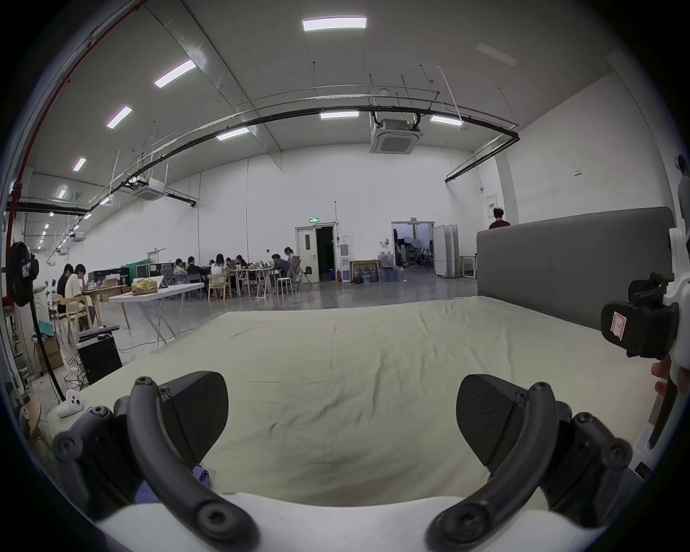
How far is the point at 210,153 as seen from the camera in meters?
5.761

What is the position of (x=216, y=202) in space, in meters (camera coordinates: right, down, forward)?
(-5.376, -3.125, 7.111)

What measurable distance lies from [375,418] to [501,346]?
1.767 ft

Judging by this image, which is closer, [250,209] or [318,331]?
[318,331]

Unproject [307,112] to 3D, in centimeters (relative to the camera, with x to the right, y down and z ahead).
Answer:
(-71.6, -315.6, 304.0)

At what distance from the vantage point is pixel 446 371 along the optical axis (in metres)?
0.507

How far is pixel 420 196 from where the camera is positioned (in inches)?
287.01

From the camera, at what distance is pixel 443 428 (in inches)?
11.76

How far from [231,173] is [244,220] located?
2.275 metres

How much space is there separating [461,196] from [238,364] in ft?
30.440

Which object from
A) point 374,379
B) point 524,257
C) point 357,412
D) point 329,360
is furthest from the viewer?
point 524,257

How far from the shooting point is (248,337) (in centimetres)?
88.2

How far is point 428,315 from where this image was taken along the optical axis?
1050mm

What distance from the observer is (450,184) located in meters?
7.229

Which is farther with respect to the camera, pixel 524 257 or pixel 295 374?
pixel 524 257

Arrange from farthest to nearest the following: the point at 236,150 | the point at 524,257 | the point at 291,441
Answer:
the point at 236,150 → the point at 524,257 → the point at 291,441

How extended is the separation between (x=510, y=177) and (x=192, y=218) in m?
13.536

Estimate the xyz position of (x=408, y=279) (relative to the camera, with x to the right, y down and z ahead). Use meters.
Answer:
(2.229, 0.071, 6.943)

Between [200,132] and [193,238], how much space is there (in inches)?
182.65

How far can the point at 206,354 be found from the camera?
668 mm

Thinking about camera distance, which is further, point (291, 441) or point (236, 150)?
point (236, 150)

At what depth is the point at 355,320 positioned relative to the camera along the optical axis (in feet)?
3.581

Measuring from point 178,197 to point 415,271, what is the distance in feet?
33.443
